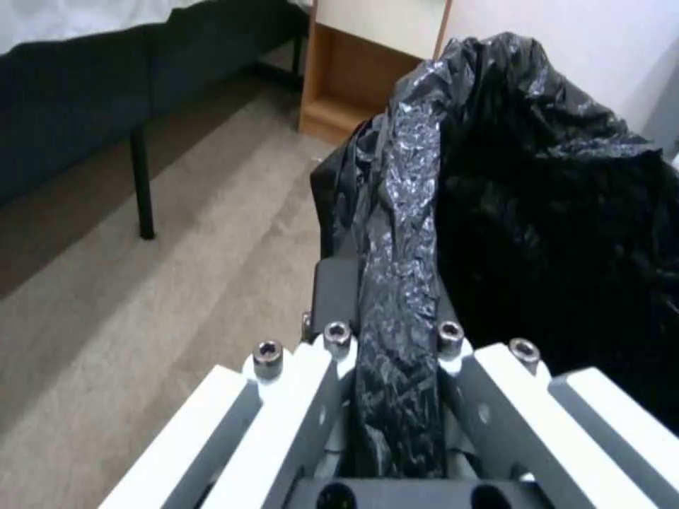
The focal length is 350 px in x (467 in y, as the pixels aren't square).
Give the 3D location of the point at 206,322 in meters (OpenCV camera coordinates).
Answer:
(-0.227, 0.089, 0.587)

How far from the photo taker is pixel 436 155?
0.13m

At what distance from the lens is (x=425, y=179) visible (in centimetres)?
12.2

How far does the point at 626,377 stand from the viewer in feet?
0.65

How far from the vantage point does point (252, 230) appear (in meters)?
0.78

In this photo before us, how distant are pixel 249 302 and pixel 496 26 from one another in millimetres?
1206

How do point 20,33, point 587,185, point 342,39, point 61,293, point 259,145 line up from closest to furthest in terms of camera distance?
point 587,185 → point 20,33 → point 61,293 → point 259,145 → point 342,39

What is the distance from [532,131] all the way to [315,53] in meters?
1.06

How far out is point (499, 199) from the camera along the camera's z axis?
7.57 inches

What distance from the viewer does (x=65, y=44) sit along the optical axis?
40.5 centimetres

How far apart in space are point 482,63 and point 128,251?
689 mm

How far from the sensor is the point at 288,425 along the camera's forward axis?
0.07m

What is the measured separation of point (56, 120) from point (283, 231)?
0.45 m

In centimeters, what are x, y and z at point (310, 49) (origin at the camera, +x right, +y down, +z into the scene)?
(-8.8, -48.1, 107.9)

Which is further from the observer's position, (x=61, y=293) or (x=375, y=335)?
(x=61, y=293)

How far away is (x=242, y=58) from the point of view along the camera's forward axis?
0.87 meters

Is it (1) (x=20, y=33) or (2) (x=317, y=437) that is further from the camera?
(1) (x=20, y=33)

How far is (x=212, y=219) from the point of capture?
0.77 metres

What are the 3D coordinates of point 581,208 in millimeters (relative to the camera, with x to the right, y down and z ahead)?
(128, -18, 180)

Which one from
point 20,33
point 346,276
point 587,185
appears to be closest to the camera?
point 346,276

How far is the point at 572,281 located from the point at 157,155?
3.116 ft

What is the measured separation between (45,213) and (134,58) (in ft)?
1.15

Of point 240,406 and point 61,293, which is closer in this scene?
point 240,406
